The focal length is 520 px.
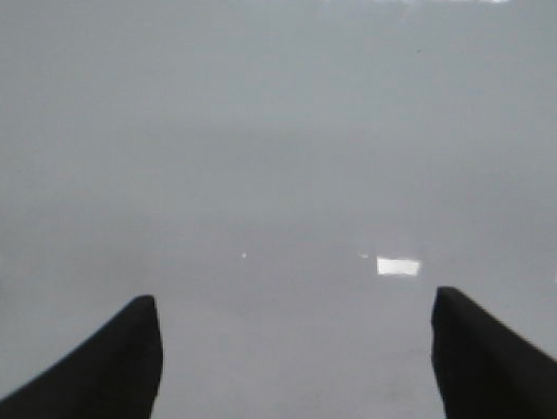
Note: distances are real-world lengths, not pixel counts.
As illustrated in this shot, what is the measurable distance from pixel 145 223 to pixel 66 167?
2.17 inches

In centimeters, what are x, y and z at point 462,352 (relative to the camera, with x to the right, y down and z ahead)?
(3.4, 2.7, 9.8)

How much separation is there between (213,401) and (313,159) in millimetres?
149

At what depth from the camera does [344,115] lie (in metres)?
0.297

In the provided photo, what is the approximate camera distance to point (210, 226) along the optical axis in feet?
0.994

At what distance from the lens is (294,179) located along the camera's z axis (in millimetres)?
300

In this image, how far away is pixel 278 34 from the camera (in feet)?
0.976

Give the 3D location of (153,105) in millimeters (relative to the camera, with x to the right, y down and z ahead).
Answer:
(-72, -60, 302)

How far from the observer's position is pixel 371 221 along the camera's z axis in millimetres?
298

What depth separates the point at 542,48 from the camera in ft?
0.953

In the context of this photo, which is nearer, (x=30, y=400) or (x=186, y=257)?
(x=30, y=400)

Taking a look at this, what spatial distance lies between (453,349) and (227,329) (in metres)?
0.215

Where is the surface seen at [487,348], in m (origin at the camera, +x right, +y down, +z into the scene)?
(0.035, 0.023, 0.088)

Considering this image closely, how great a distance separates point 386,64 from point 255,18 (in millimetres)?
80

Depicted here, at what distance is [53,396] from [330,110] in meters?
0.244

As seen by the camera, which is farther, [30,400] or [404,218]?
[404,218]

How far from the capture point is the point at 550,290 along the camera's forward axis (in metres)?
0.294

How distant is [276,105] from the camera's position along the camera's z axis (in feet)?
0.982

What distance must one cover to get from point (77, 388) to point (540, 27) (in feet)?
1.002

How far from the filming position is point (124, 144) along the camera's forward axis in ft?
0.997

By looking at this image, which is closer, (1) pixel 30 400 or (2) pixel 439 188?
(1) pixel 30 400
